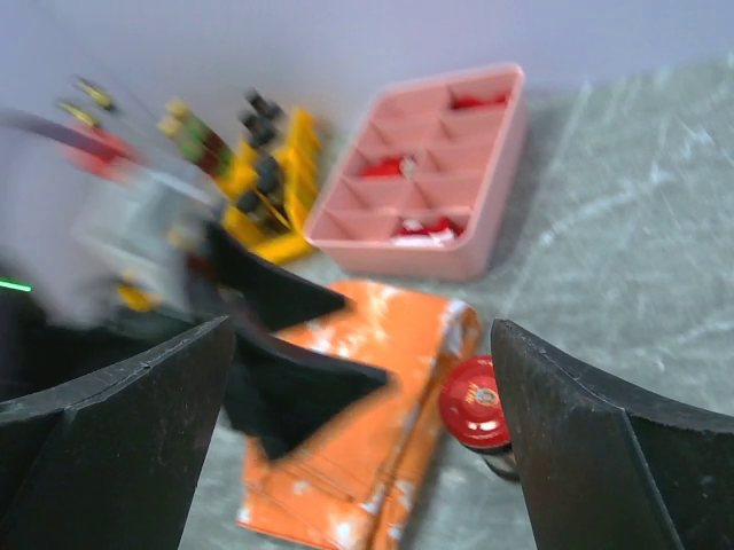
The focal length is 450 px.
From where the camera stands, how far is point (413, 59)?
2.281 feet

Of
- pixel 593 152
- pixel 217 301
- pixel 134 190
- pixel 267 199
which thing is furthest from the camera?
pixel 267 199

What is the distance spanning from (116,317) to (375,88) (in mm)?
638

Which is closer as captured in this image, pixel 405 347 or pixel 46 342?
pixel 46 342

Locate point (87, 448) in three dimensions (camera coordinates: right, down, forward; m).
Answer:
(-0.049, 0.030, 0.076)

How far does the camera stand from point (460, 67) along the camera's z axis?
68.3cm

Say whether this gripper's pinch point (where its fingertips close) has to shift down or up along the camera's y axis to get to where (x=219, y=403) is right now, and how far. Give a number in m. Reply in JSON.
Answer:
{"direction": "down", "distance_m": 0.022}

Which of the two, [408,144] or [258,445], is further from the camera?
[408,144]

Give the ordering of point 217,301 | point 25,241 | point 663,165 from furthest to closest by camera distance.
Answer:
point 25,241, point 663,165, point 217,301

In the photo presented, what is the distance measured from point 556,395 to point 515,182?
0.545 metres

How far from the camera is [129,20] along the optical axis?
2.546 feet

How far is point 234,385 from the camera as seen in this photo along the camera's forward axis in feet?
0.719

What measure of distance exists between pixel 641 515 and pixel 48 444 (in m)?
0.089

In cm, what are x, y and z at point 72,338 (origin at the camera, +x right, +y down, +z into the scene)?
(-15.1, 3.3, 22.3)

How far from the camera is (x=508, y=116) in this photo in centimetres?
55.0

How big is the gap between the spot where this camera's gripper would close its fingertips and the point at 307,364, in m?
0.092

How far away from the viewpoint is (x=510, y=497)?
15.48 inches

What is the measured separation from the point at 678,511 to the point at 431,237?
0.475m

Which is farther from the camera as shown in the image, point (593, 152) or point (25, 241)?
point (25, 241)

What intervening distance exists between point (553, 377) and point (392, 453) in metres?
0.358

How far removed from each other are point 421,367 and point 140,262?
11.95 inches

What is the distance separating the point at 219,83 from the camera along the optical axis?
0.845 meters

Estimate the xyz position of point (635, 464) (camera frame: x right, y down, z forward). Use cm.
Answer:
(3.7, 2.8, 6.4)

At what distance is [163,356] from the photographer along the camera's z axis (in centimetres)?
10.5

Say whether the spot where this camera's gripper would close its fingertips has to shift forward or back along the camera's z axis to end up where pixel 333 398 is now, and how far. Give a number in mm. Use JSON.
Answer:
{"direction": "forward", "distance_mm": 101}

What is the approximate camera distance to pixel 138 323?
23.4cm

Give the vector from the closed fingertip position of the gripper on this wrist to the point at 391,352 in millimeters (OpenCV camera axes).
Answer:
(22, 67, 340)
